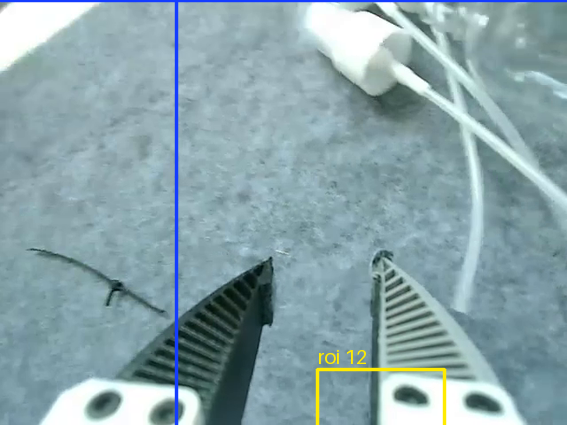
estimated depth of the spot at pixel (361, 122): 153 mm.
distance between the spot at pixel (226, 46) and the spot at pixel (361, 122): 79 mm.
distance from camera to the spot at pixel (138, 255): 200 mm.
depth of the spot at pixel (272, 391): 159 mm.
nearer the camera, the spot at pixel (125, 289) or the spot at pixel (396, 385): The spot at pixel (396, 385).
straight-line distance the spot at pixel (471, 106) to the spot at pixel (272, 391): 129 mm.
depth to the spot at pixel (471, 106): 136 mm.
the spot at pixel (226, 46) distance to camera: 187 mm.
